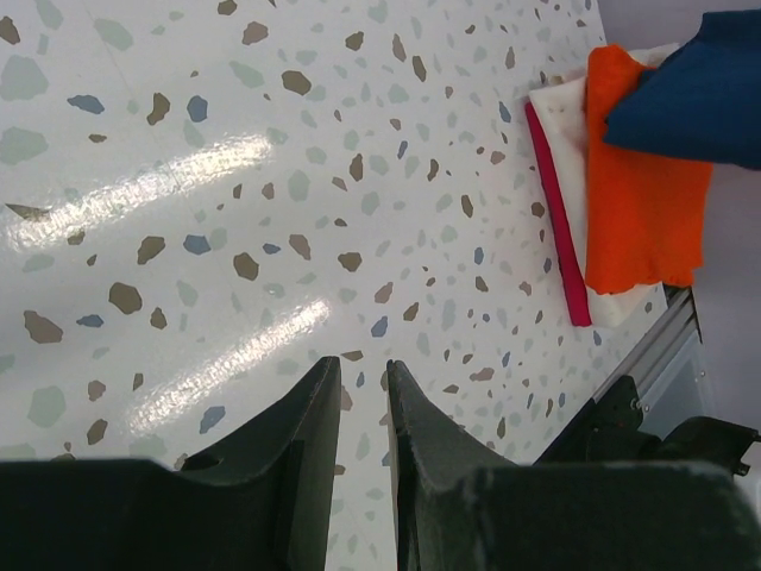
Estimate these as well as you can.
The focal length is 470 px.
### Report the distance the navy cloth at [693, 107] lies ahead of the fingertips along the gripper's heading.
26.0 centimetres.

### Figure out whether the navy cloth at [693, 107] lies left or right of the hand.
Right.

